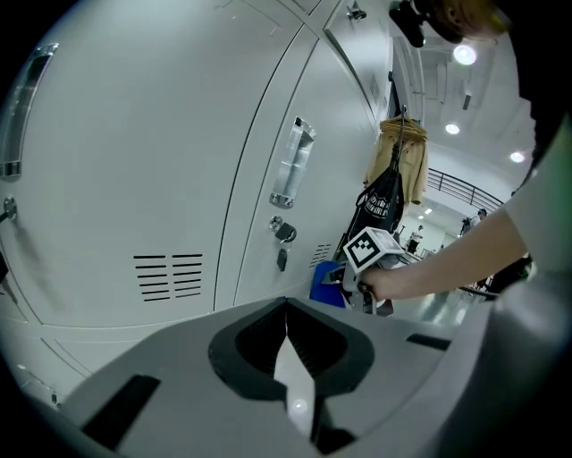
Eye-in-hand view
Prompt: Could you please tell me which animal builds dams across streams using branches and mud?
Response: The beaver

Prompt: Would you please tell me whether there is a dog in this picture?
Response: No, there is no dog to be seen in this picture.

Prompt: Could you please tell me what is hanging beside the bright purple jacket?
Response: The hanging jacket is actually tan or yellowish-brown rather than purple, and a black bag hangs by it.

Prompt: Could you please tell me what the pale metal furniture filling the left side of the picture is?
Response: Lockers or a metal cabinet

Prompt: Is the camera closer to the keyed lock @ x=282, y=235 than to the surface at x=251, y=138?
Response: no

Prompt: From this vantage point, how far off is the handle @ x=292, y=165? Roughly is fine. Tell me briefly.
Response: The handle @ x=292, y=165 lies at roughly 0.15 metres from the camera.

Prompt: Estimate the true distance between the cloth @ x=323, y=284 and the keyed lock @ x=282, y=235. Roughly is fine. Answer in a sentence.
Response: A string stretched from the cloth @ x=323, y=284 to the keyed lock @ x=282, y=235 would measure 0.23 metres.

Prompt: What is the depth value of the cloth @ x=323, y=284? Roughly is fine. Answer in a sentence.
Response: The cloth @ x=323, y=284 has a depth from the camera of 0.32 metres.

